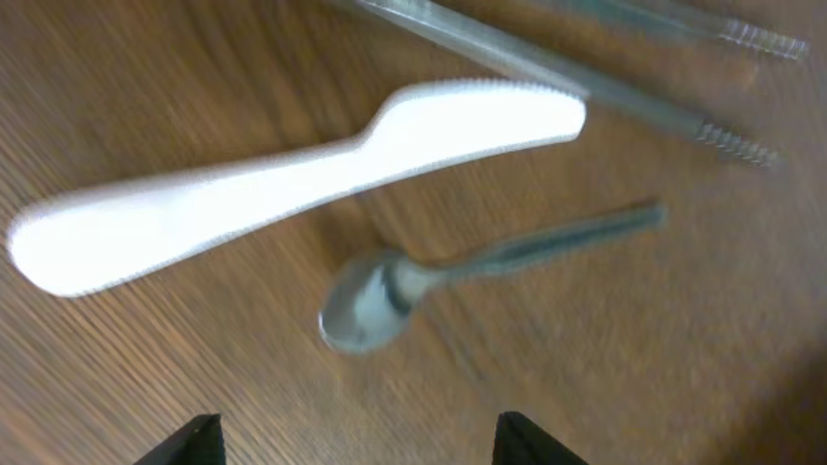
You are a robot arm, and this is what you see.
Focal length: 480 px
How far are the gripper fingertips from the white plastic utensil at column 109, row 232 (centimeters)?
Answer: 8.5
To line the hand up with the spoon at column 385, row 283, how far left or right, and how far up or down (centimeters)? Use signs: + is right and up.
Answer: [+0.8, +0.1]
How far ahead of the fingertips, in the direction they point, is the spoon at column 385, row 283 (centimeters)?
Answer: 6.5
